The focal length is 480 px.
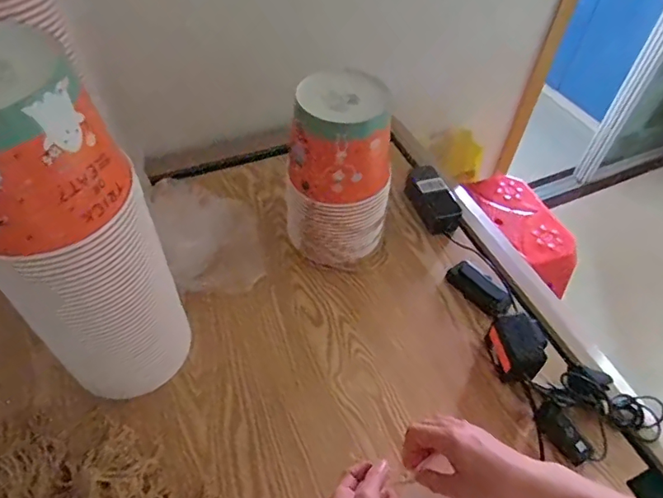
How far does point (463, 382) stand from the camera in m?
0.679

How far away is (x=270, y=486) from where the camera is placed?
1.928 ft

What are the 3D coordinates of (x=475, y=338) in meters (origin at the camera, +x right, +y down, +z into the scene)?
(0.212, 0.132, 0.713)

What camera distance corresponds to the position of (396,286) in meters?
0.768

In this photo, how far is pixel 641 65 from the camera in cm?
178.2

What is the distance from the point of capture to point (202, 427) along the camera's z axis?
62.4cm

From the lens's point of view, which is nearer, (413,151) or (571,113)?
(413,151)

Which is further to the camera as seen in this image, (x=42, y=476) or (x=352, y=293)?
(x=352, y=293)

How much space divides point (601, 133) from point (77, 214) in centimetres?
207.1

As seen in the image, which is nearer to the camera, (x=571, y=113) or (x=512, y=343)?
(x=512, y=343)

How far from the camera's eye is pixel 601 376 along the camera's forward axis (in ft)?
2.233

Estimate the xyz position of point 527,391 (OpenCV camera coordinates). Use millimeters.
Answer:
(261, 189, 644)

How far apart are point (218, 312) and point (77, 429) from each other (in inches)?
8.92

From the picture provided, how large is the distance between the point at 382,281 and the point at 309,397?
0.219m

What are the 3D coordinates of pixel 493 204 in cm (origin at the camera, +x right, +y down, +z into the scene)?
(37.7, -10.3, 112.4)

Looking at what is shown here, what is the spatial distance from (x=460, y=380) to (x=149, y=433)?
0.419 m

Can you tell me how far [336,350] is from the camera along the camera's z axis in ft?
2.284

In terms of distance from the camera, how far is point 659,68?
1.737 metres

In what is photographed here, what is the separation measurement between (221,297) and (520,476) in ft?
1.512

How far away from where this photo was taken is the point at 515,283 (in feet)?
2.561

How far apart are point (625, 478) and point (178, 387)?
58.4 cm

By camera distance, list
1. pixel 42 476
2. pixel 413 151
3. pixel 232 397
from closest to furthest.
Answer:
1. pixel 42 476
2. pixel 232 397
3. pixel 413 151

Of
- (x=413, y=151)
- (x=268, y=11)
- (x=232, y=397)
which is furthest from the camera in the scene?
(x=268, y=11)
